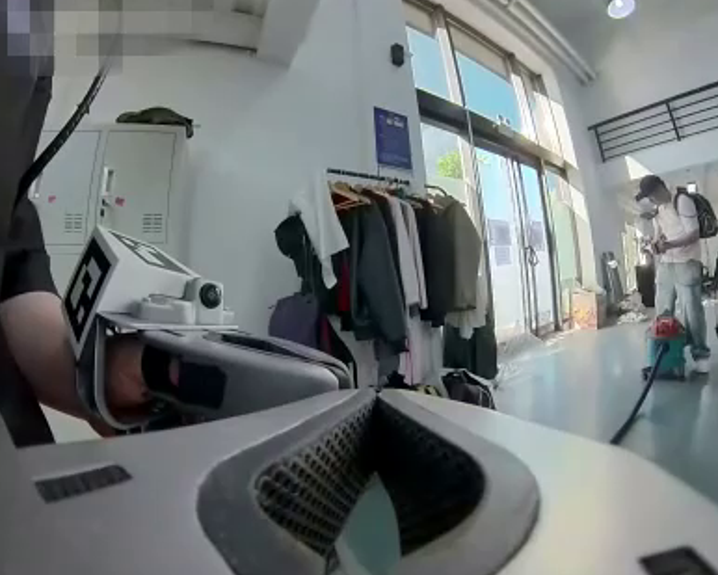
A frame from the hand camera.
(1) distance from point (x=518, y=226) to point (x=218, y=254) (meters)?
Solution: 3.18 m
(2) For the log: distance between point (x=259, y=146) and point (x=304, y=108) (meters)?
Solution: 0.40 m
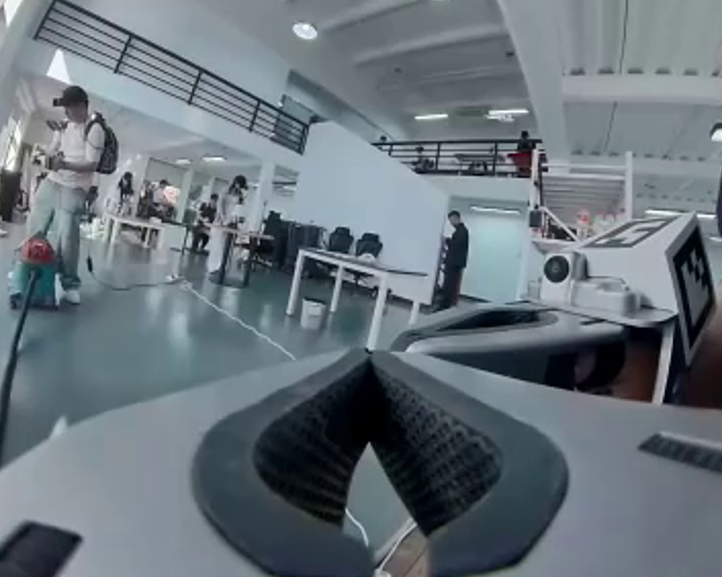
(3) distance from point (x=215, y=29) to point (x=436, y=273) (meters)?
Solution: 6.64 m
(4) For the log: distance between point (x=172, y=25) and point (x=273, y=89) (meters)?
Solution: 2.71 m
